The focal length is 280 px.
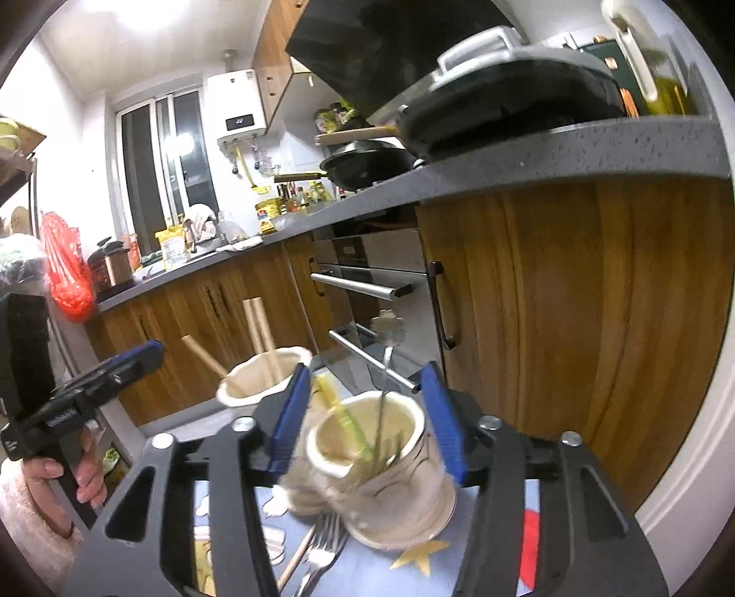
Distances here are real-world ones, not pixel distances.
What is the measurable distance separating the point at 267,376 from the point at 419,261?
1.038 ft

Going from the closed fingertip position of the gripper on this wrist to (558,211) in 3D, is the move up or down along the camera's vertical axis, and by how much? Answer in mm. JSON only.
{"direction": "up", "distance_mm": 124}

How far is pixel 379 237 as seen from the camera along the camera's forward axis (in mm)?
543

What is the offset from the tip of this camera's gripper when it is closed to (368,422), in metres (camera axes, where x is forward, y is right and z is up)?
(0.067, 0.002, -0.053)

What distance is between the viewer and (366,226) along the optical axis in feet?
2.075

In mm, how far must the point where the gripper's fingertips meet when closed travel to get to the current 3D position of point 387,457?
55

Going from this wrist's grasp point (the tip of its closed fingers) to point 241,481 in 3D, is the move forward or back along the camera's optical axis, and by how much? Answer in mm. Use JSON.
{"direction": "back", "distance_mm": 77}

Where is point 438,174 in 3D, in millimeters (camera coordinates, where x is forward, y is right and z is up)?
(314, 91, 154)

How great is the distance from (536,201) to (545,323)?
0.454 ft

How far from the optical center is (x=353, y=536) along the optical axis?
0.169 m

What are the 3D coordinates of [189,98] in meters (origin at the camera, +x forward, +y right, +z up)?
(1.449, -1.356, 1.570)

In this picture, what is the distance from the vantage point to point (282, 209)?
5.308 ft

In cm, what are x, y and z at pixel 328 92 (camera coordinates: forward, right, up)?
(120.8, -19.0, 111.2)

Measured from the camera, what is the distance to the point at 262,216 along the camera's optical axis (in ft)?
5.268

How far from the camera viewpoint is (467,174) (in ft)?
0.903

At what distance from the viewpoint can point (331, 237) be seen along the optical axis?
0.824 meters

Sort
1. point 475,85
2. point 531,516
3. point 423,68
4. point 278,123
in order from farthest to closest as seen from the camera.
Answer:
1. point 278,123
2. point 423,68
3. point 475,85
4. point 531,516

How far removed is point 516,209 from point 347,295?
1.968 feet

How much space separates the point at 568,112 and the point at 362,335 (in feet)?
2.437

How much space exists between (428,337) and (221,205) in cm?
170.8

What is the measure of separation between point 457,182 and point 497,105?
10.9 cm

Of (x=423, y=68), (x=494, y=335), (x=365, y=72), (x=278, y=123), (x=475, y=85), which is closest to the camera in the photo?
(x=475, y=85)

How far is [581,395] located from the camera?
0.818 feet

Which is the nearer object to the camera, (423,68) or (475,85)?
(475,85)

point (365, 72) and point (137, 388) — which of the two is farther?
point (137, 388)

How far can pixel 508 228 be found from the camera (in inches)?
11.20

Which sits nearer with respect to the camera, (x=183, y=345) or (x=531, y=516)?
(x=531, y=516)
